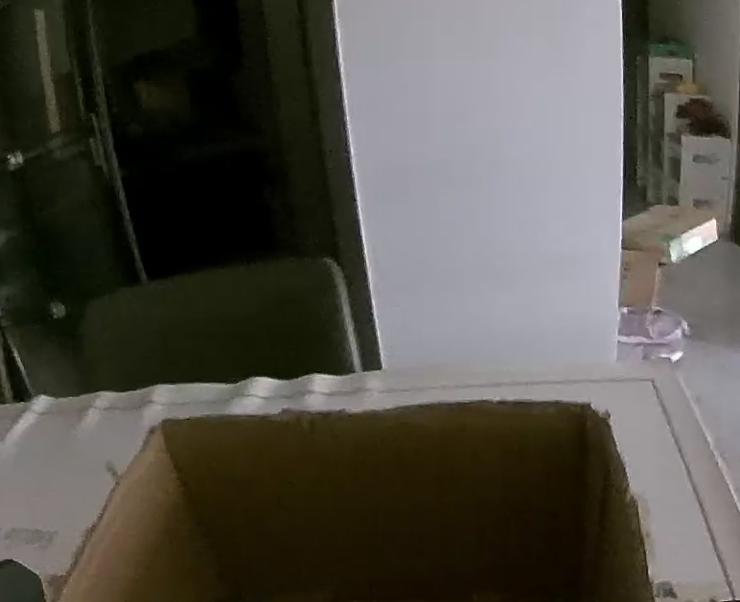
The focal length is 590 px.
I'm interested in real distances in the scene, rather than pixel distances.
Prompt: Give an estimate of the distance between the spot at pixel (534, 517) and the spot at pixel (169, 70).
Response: That's roughly 1.550 m.

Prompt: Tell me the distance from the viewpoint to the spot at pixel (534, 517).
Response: 0.284 m, roughly.

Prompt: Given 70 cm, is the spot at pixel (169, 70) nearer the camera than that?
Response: no

